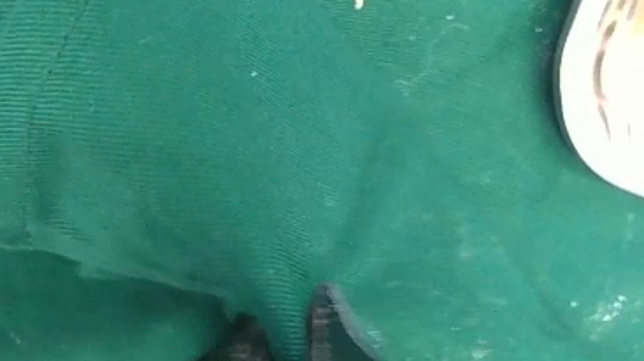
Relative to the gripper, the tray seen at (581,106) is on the right.
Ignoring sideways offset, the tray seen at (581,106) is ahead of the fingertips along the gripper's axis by 61mm.
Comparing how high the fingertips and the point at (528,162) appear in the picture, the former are lower.
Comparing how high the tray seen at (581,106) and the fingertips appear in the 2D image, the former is higher.
